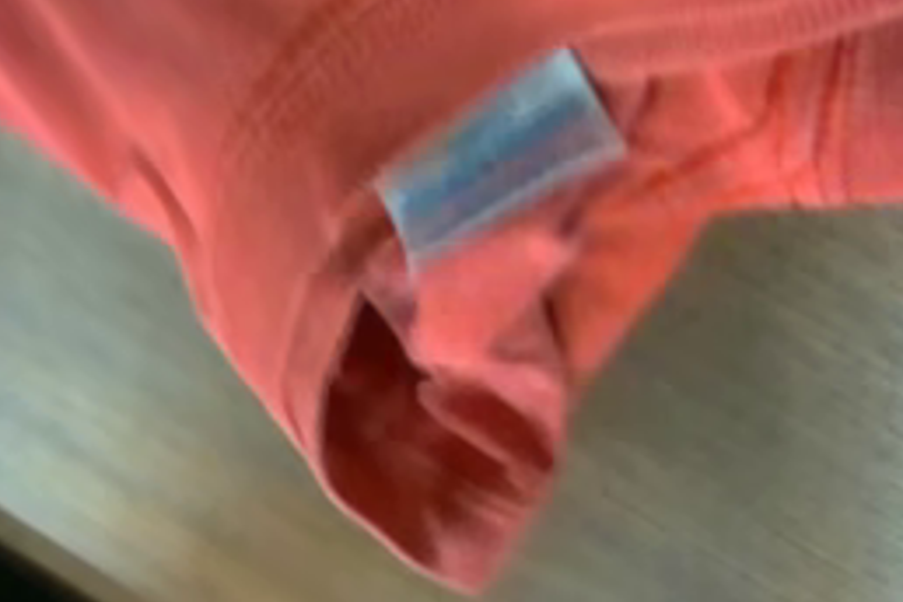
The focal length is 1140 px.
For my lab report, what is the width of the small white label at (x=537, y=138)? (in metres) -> 0.015 m.
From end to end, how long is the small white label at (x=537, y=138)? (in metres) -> 0.033 m.
